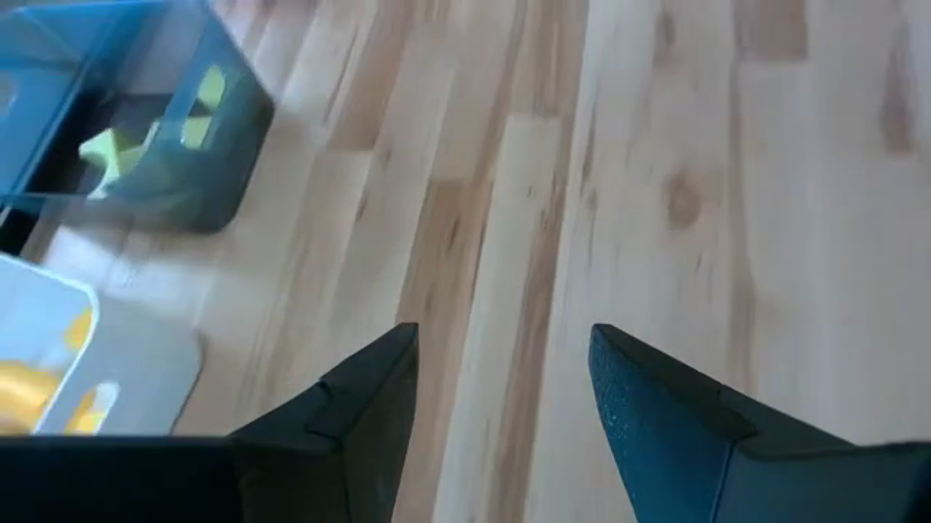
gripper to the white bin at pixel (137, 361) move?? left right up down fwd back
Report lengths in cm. 18.4 centimeters left, then 7.5 centimeters down, then 11.5 centimeters forward
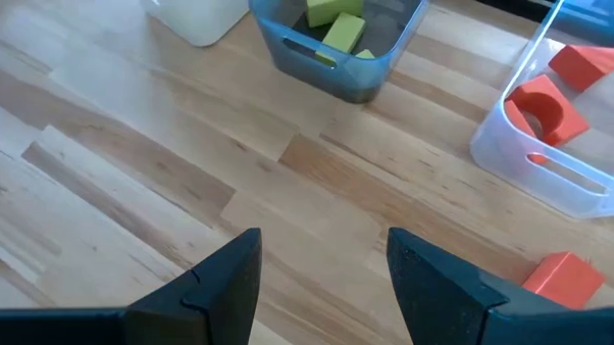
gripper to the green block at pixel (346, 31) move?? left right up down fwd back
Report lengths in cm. 4.0 centimeters right, then 8.5 centimeters up, then 28.2 centimeters forward
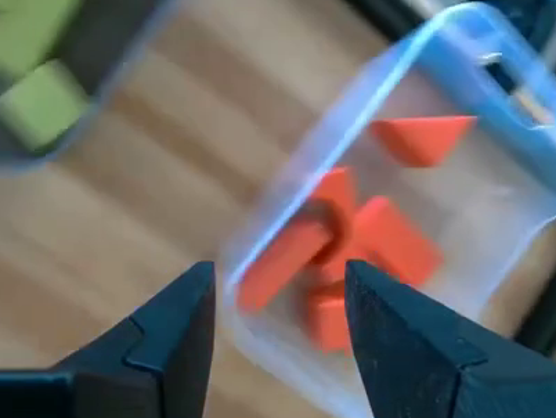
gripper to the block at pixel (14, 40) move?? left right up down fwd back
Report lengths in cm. 12.5 centimeters left, then 5.3 centimeters up, then 14.0 centimeters forward
